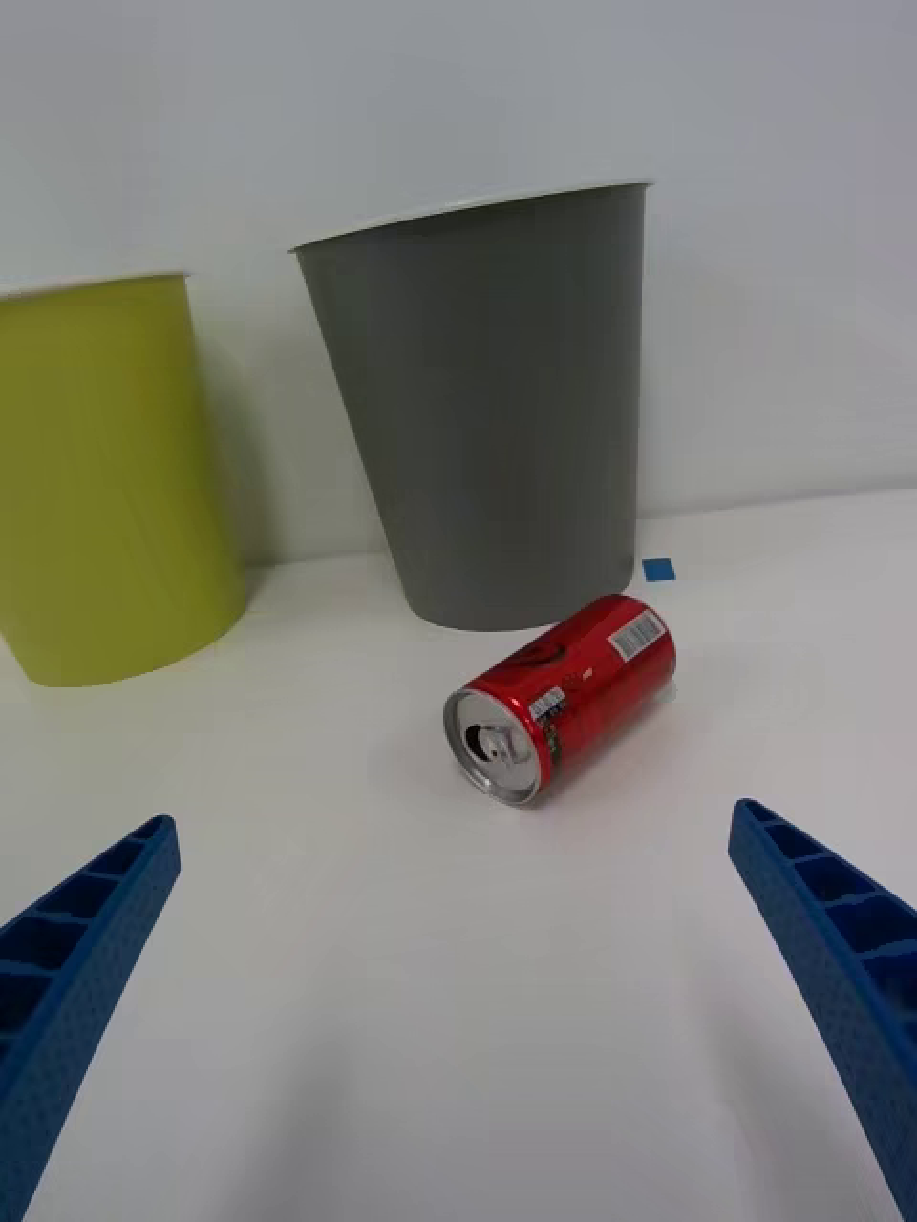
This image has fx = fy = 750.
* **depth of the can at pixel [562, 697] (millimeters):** 297
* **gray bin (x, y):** [488, 422]
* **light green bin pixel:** [106, 480]
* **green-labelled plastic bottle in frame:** 0
